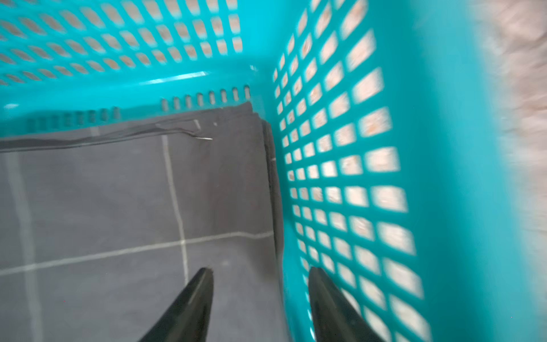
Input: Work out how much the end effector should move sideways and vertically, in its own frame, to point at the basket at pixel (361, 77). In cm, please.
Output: Right by 3.4 centimeters; up by 8.5 centimeters.
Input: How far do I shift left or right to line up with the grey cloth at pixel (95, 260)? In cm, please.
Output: Left by 10.6 centimeters.
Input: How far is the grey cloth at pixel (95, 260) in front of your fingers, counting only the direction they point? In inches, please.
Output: 0.8 inches.
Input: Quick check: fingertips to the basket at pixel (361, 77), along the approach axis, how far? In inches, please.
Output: 0.5 inches.
